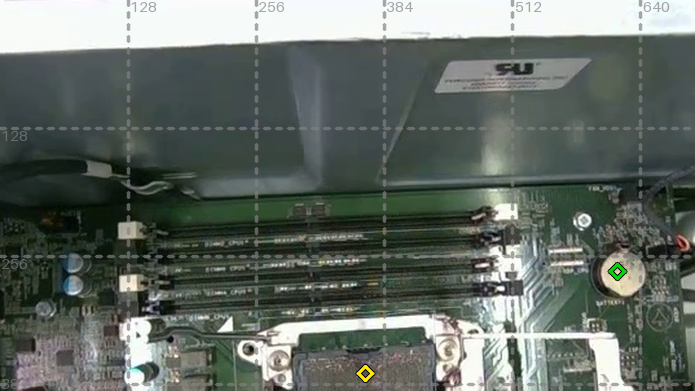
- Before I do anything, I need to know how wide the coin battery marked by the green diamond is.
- 2.3 centimetres
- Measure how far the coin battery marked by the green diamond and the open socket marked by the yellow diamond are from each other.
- 11.6 centimetres
